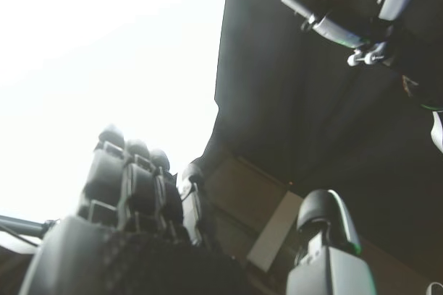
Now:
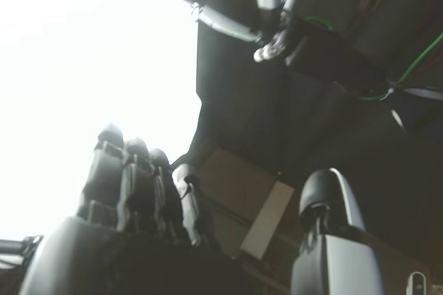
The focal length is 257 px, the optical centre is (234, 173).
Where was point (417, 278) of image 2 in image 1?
[436, 288]
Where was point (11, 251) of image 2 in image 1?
[32, 233]
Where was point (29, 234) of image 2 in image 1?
[49, 218]
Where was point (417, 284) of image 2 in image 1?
out of view
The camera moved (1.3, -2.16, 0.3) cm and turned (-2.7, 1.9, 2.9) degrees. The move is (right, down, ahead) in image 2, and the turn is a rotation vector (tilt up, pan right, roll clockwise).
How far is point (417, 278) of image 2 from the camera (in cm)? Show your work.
Same point in image 1: (436, 288)
Lens distortion: too large to triangulate
Depth: about 36.2 cm
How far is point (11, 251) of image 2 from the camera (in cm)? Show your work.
Same point in image 1: (32, 233)
Lens distortion: too large to triangulate
Depth: about 28.7 cm
